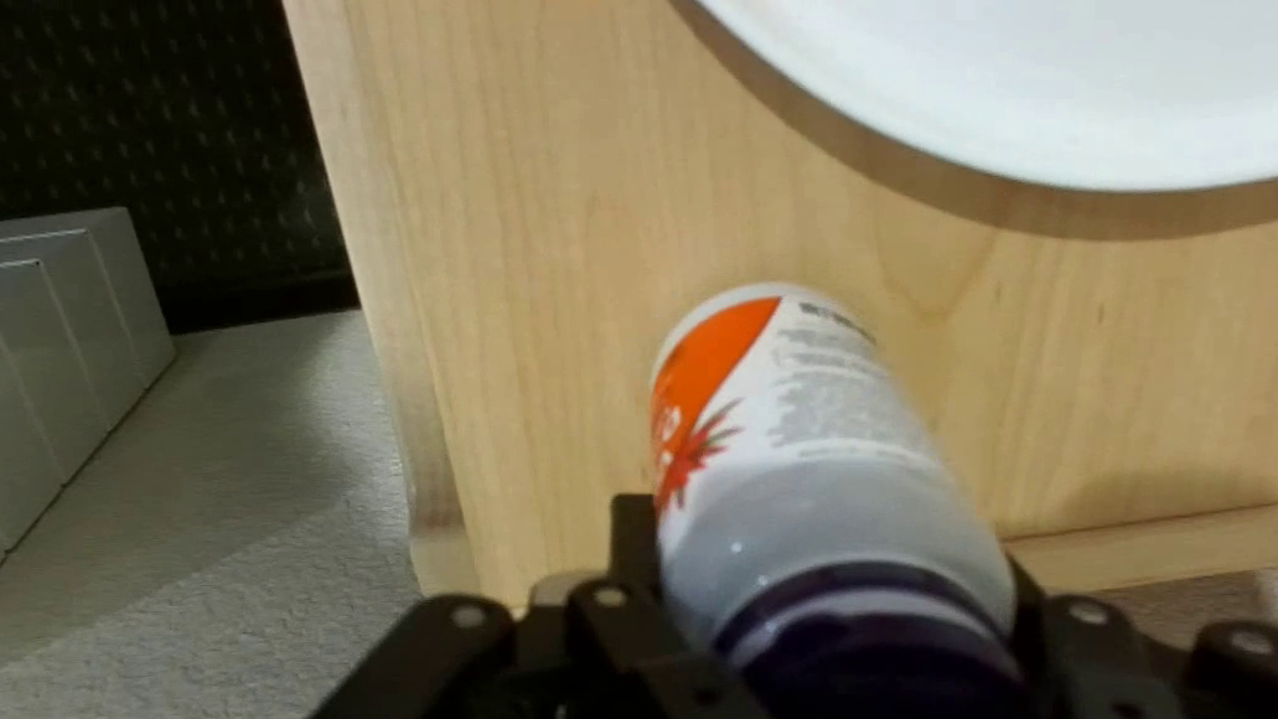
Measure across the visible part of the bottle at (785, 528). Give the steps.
Physical size ≈ 4.7 cm
Opposite edges: (657, 541), (974, 509)
Size in pixels = √((974 − 657)² + (541 − 509)²) = 319 px
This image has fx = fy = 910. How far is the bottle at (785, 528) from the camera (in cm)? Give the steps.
Depth = focal length × physical size ÷ size in pixels = 910 × 4.7 ÷ 319 = 13.4 cm
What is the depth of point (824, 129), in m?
0.178
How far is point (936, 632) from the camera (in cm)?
11.0
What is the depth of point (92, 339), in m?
0.653
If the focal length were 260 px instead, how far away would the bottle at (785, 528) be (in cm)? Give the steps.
Depth = focal length × physical size ÷ size in pixels = 260 × 4.7 ÷ 319 = 3.8 cm
